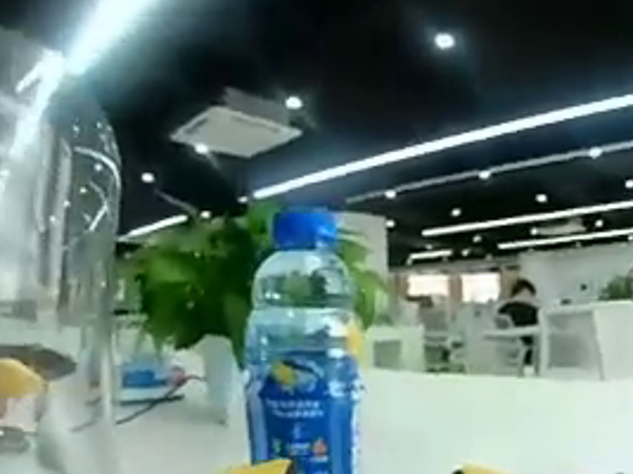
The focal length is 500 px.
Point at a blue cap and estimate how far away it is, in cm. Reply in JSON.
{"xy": [299, 226], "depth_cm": 28.5}
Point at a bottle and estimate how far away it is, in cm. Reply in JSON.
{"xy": [304, 332], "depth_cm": 26.4}
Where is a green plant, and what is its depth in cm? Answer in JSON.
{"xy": [193, 273], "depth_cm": 54.5}
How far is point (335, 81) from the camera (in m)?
3.742
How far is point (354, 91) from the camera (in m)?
3.868
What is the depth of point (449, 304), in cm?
515.6
